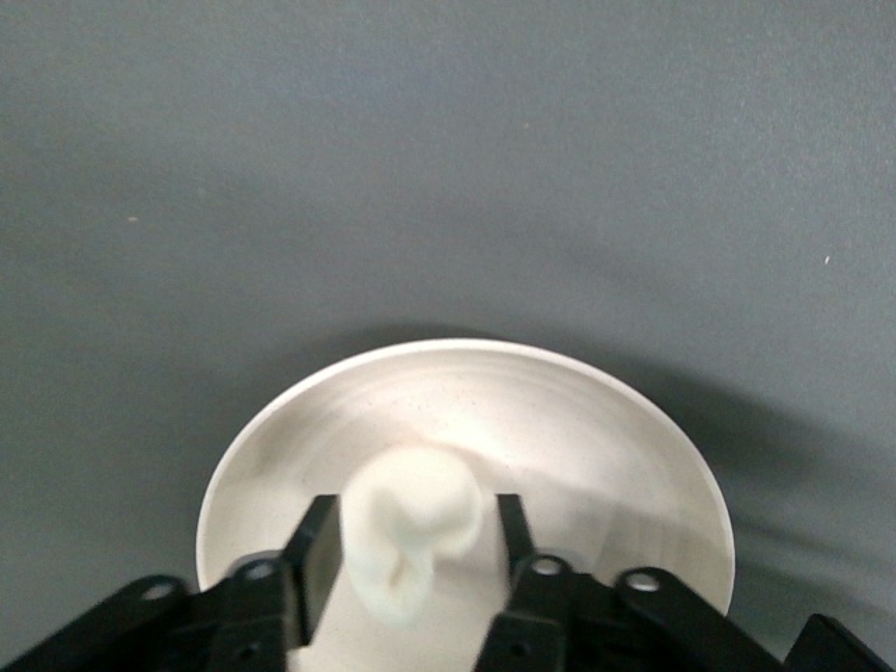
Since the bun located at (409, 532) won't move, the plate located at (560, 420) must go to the left in the image to meet it.
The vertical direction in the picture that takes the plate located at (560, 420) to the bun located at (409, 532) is down.
